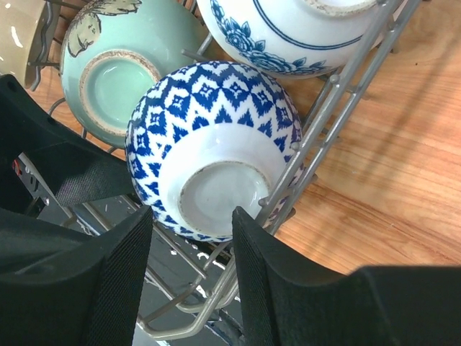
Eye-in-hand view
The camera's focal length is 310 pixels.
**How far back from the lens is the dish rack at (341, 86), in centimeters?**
11.4

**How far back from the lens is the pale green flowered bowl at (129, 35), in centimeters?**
18.3

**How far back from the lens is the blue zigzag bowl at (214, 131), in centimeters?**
15.1

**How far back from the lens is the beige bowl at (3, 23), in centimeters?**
27.1

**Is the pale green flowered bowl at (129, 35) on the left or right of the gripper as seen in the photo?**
left

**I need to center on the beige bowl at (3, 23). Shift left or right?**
left

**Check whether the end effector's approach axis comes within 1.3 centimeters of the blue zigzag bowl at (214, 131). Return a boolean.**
False

